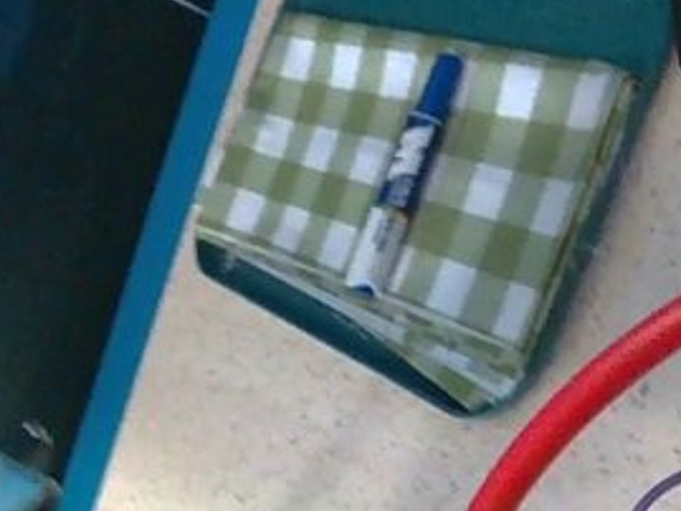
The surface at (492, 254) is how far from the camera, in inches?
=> 18.3 inches
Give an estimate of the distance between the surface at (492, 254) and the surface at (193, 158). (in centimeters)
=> 33.8 centimeters
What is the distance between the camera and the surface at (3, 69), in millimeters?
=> 688 millimeters
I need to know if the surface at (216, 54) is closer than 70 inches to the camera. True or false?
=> true
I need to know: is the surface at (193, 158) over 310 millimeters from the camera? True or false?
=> true
